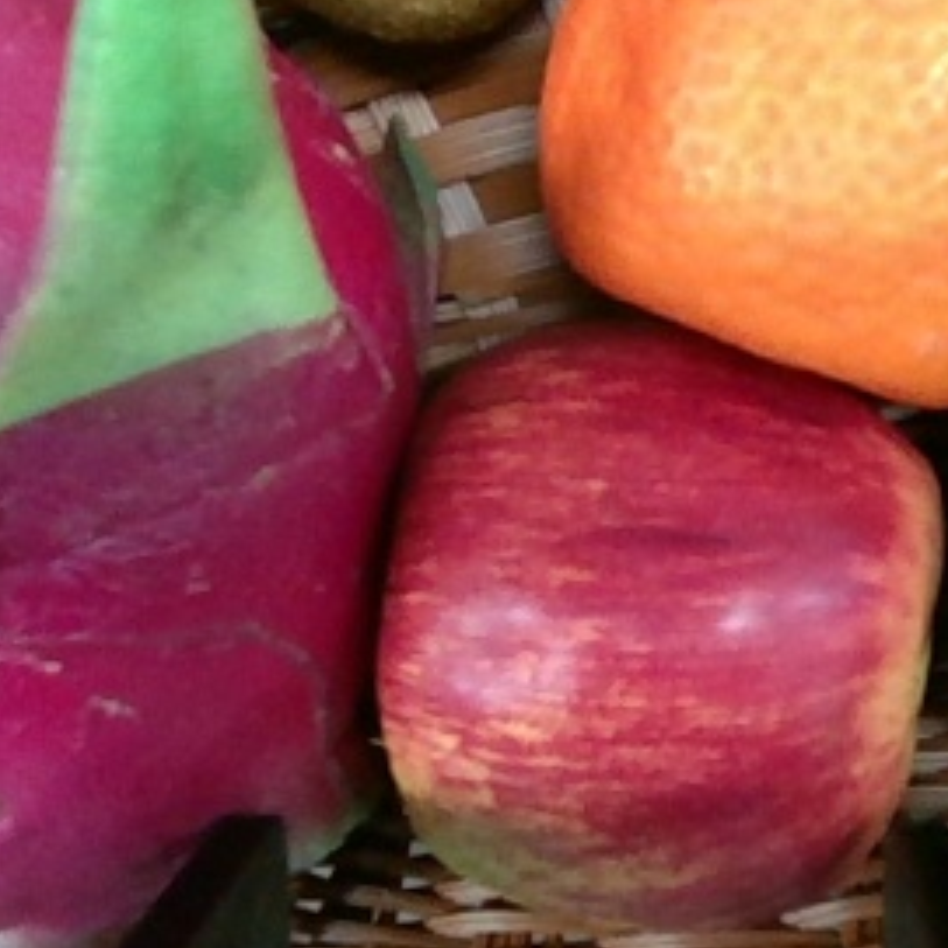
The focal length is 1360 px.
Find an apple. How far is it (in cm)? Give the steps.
Pixel: (666, 554)
Opposite edges: (386, 583), (924, 672)
Apparent span = sqrt((924 - 386)^2 + (672 - 583)^2) = 545 px
Actual span ≈ 6.0 cm
Distance = focal length * actual span / apparent span = 1360 * 6.0 / 545 = 15.0 cm
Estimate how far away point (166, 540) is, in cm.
13.1
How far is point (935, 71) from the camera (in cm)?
12.5
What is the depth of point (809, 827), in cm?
14.5
